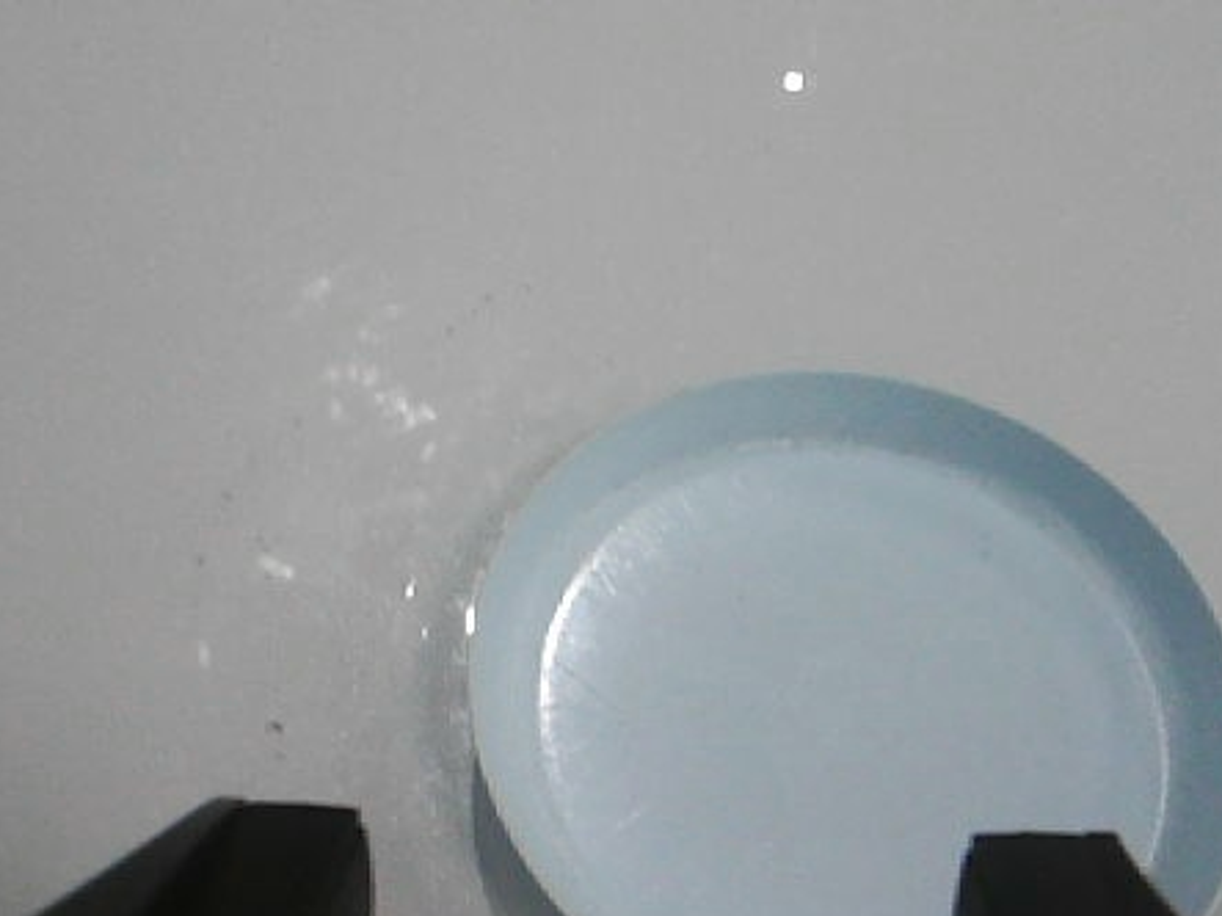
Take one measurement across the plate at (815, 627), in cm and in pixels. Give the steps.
Actual size ≈ 18.0 cm
Edges: (537, 881), (1158, 532)
Apparent size = sqrt((1158 - 537)^2 + (881 - 532)^2) = 712 px
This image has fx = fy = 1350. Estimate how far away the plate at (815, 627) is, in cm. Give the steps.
Distance from the camera = focal length * actual size / apparent size = 1350 * 18.0 / 712 = 34.1 cm
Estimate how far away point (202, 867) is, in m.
0.099
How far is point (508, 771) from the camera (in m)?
0.316
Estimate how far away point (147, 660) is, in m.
0.325
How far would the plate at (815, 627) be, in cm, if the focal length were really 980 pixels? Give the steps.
Distance from the camera = focal length * actual size / apparent size = 980 * 18.0 / 712 = 24.8 cm
